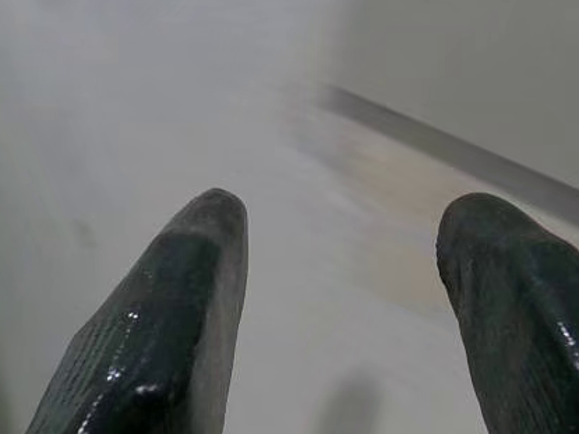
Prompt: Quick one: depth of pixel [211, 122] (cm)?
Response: About 21.0 cm.

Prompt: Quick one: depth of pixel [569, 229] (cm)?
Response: About 11.9 cm.

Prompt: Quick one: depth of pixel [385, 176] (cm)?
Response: About 15.4 cm.

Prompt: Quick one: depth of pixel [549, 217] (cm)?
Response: About 12.2 cm.

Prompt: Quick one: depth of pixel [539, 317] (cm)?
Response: About 6.6 cm.

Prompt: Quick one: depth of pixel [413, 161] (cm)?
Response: About 14.6 cm.

